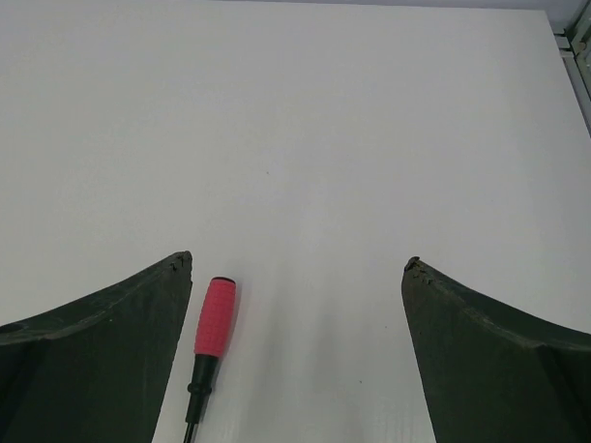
Question: The screwdriver at (214,317) is how far from the camera, in inches?
Answer: 10.3

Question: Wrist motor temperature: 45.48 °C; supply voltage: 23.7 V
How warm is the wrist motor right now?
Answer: The wrist motor is at 45.48 °C.

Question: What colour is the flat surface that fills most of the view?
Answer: White or light grey

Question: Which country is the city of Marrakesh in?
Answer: Morocco

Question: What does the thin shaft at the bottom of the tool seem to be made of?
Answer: It looks like it's made of metal.

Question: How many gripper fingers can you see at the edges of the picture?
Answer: Two

